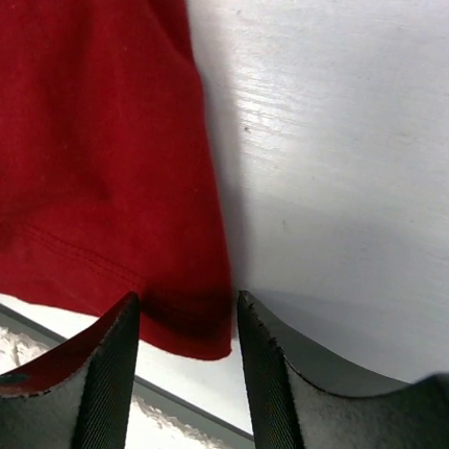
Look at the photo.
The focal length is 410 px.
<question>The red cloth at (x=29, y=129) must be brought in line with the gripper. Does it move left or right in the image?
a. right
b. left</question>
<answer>a</answer>
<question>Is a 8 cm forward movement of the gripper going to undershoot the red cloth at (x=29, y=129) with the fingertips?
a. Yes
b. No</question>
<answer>b</answer>
